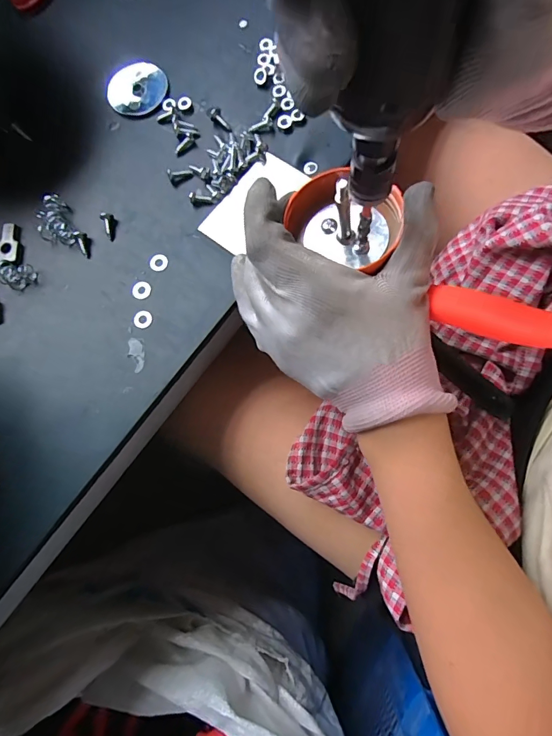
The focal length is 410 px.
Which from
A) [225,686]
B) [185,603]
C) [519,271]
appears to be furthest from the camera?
[185,603]

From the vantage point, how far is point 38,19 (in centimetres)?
34.6

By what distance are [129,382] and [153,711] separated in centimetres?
36.4

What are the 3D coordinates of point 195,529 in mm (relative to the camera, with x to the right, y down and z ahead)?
(-128, 256, 651)

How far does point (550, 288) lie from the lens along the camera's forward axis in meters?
0.295

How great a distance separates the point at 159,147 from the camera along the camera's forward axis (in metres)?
0.304

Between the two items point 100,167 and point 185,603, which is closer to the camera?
point 100,167

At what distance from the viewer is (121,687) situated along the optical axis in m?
0.414

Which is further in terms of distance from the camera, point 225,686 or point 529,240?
point 225,686

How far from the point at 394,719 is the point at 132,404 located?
504 millimetres

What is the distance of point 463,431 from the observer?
307mm

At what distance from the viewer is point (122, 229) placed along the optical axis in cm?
29.5

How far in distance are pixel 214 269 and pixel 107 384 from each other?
0.105 metres

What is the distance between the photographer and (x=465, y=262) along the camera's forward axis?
333 mm

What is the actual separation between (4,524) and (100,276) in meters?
0.174

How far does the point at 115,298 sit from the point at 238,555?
0.513 meters

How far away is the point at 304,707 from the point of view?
0.399m

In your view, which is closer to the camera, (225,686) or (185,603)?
(225,686)

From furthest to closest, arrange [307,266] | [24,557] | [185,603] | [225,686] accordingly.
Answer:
[185,603] > [225,686] > [24,557] > [307,266]

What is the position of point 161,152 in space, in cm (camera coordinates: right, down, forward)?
(-8.5, -15.9, 30.3)

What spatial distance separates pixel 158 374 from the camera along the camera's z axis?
0.266 m

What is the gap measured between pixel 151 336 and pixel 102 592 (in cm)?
32.3

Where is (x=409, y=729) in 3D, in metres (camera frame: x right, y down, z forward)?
(0.140, 0.378, 0.429)
